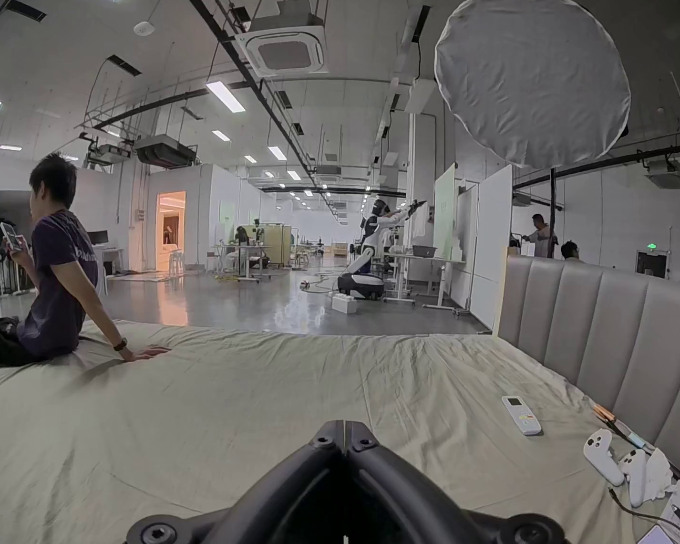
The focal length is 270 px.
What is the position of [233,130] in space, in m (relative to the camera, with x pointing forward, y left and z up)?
(6.795, 3.021, 4.134)

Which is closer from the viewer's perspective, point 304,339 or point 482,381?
point 482,381

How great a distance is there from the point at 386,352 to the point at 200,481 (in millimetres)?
662

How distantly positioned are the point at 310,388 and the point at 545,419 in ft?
1.84

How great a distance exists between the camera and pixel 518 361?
0.72 meters

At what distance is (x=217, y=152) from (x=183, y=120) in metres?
1.48

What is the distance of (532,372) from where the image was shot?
0.65m

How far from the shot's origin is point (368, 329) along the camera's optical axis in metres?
2.70

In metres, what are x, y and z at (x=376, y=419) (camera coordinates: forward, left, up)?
(0.482, -0.074, -0.292)

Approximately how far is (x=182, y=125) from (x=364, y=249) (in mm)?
6289

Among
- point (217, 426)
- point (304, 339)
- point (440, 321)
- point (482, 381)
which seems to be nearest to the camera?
point (217, 426)

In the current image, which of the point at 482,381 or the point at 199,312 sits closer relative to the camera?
the point at 482,381

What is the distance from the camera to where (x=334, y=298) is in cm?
342.2

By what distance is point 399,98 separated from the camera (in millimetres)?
5896

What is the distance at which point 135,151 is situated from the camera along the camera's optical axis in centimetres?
540.8

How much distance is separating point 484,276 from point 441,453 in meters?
2.97

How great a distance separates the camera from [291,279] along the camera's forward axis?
5.86 m

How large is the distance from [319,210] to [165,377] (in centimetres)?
725.1

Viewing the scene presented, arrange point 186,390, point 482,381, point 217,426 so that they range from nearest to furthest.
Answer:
point 217,426, point 186,390, point 482,381

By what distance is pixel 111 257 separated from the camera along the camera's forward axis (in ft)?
18.80

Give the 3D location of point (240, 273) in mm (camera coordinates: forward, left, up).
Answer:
(5965, 2278, -1)

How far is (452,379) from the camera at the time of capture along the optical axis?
2.133 feet

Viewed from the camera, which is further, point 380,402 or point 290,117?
point 290,117
